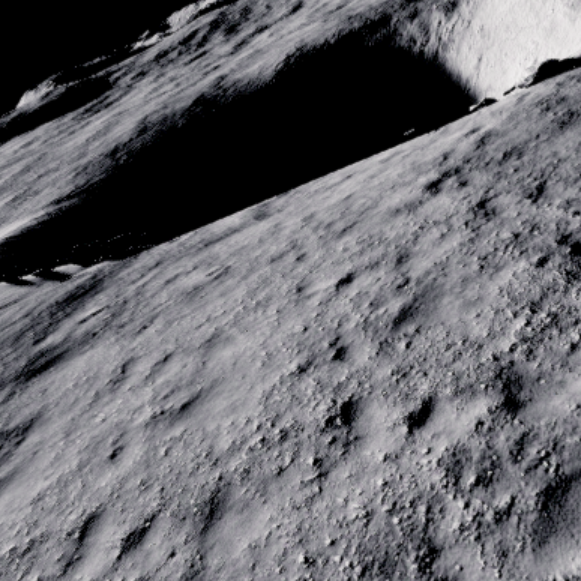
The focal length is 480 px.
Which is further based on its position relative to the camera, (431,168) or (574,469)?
(431,168)

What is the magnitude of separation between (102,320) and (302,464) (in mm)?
8811

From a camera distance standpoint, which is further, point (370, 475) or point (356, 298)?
point (356, 298)

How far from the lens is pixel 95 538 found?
6.50 metres

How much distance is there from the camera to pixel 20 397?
11234 millimetres

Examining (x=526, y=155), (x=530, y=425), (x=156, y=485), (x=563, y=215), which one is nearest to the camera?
(x=530, y=425)

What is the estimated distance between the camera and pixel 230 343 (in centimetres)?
944

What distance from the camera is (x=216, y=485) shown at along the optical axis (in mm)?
6396

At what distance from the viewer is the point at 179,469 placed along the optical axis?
699cm

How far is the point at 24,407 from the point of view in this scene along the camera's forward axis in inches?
421

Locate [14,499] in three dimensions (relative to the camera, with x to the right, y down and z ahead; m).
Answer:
(-4.67, 3.57, 8.02)

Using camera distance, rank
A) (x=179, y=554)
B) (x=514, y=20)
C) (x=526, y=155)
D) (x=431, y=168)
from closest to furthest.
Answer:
(x=179, y=554), (x=526, y=155), (x=431, y=168), (x=514, y=20)

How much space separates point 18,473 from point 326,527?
20.9 ft

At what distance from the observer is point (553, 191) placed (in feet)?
30.4

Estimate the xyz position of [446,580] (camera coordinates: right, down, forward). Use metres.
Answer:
(1.48, 2.75, 4.18)

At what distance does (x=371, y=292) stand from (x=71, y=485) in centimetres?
610

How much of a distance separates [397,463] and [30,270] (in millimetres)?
21826

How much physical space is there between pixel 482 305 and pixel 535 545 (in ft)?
12.7

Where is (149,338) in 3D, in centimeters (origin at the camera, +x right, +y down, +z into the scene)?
(-319, 116, 1105)

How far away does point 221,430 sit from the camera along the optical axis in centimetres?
734

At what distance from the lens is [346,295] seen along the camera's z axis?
30.1 feet

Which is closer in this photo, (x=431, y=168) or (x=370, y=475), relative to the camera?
(x=370, y=475)

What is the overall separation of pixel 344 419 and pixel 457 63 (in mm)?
83529
